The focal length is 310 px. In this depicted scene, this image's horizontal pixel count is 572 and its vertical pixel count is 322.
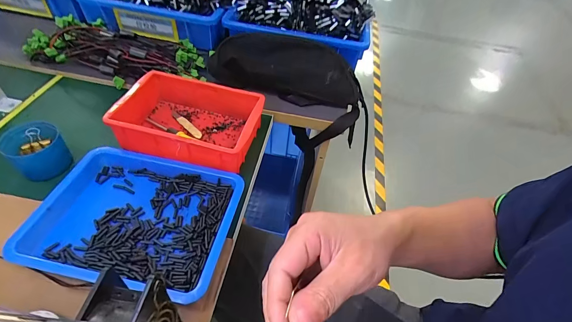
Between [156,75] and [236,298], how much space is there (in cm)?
38.4

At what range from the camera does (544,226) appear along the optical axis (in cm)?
27.8

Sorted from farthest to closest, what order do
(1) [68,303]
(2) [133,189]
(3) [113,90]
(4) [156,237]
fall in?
1. (3) [113,90]
2. (2) [133,189]
3. (4) [156,237]
4. (1) [68,303]

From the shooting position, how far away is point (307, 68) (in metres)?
0.553

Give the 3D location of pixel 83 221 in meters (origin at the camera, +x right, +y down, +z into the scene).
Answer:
(-0.243, 0.073, 0.377)

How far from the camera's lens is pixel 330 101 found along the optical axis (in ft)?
1.888

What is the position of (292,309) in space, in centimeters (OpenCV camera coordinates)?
(0.4, 9.9, 20.9)

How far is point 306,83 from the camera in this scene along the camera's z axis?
584mm

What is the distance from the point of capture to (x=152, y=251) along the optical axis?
0.358 meters

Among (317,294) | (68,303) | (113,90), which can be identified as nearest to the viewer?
(317,294)

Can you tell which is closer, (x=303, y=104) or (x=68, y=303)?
(x=68, y=303)

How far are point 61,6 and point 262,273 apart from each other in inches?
27.08

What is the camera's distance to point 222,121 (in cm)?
53.0

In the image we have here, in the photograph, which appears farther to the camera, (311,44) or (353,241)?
(311,44)

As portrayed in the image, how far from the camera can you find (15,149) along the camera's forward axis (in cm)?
40.9

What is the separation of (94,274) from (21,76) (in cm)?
45.3

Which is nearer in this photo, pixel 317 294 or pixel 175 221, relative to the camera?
pixel 317 294

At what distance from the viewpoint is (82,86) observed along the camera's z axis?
56.4 centimetres

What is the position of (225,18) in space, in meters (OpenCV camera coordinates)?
(-0.121, -0.284, 0.626)

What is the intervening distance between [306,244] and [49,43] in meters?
0.656

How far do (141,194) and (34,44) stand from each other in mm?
444

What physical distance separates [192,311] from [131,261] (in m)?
0.088

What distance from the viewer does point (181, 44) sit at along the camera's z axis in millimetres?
639
